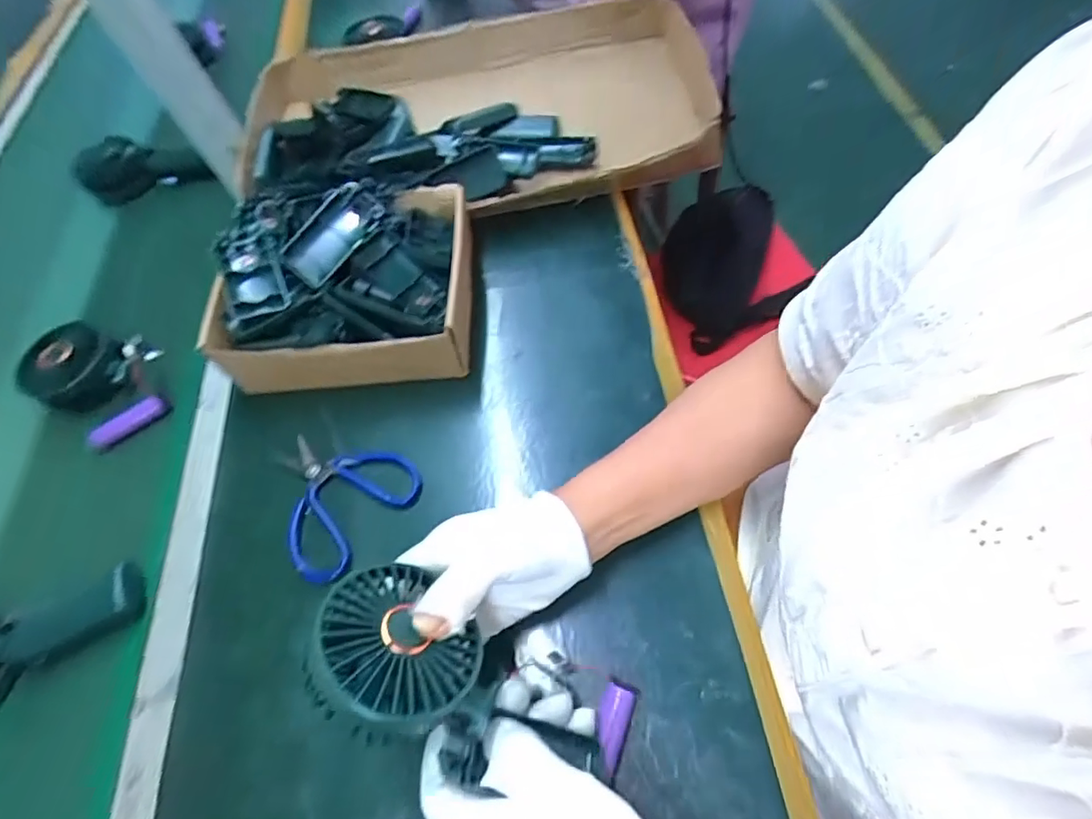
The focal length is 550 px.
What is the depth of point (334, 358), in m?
0.472
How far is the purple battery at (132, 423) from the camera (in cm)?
50.3
